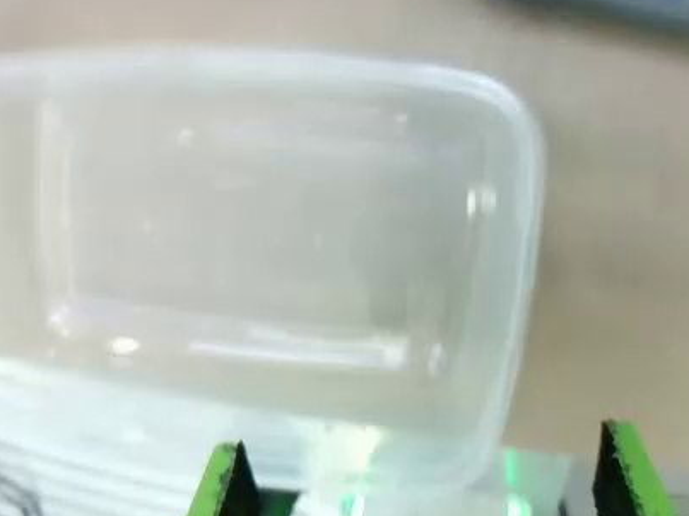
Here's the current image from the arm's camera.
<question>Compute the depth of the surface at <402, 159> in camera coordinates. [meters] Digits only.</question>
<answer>0.351</answer>
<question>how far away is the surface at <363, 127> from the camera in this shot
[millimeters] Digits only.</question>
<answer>350</answer>
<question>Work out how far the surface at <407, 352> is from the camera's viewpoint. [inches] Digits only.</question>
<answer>15.0</answer>
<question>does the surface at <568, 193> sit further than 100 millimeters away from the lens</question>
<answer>Yes.</answer>
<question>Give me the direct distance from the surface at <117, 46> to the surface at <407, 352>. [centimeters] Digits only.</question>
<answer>26.5</answer>
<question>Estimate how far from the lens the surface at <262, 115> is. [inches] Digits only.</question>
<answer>14.0</answer>
